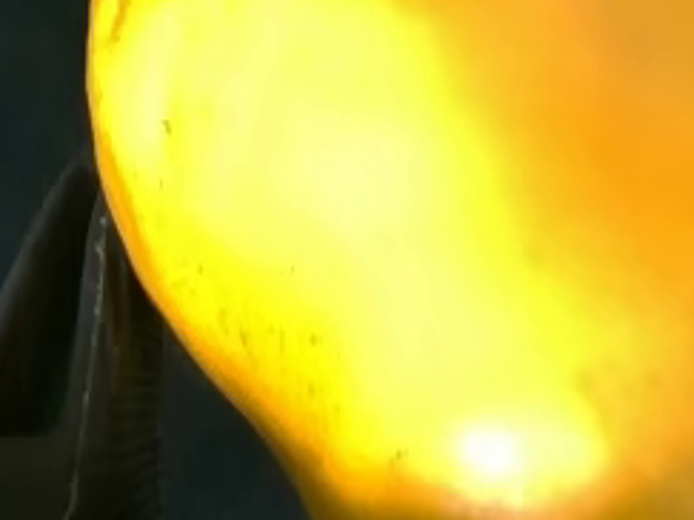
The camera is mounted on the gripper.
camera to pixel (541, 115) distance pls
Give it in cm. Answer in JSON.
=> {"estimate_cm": 6.9}
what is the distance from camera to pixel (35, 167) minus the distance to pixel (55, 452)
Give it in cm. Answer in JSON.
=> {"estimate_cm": 4.6}
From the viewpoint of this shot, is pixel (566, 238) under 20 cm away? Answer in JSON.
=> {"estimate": true}
